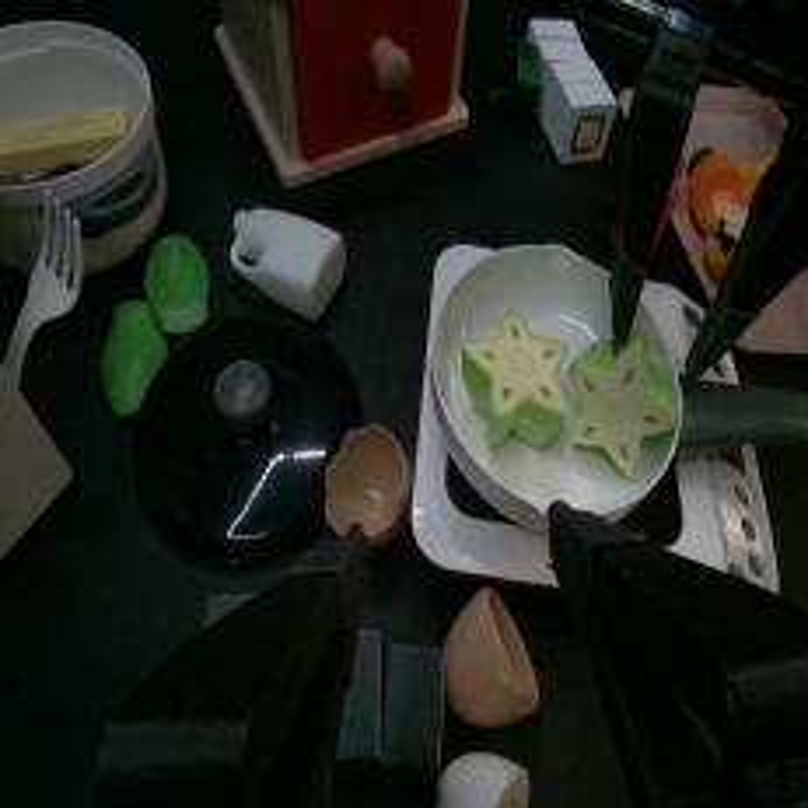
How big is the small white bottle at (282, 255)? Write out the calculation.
True size ~ 6.2 cm
Opposite edges: (235, 232), (338, 283)
Size in the image = sqrt((338 - 235)**2 + (283 - 232)**2) = 115 px
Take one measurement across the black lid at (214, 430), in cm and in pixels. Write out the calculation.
True size ~ 9.1 cm
Opposite edges: (150, 405), (322, 474)
Size in the image = sqrt((322 - 150)**2 + (474 - 405)**2) = 185 px
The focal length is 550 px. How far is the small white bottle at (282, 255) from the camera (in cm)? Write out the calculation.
Depth = focal length * true size / size in the image = 550 * 6.2 / 115 = 29.7 cm
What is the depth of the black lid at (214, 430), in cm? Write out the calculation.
Depth = focal length * true size / size in the image = 550 * 9.1 / 185 = 27.1 cm
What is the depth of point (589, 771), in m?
0.236
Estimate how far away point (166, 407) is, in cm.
27.2
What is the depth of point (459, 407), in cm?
25.7
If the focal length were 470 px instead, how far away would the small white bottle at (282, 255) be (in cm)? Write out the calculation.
Depth = focal length * true size / size in the image = 470 * 6.2 / 115 = 25.3 cm
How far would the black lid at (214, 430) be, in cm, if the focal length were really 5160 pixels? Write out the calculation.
Depth = focal length * true size / size in the image = 5160 * 9.1 / 185 = 253.8 cm
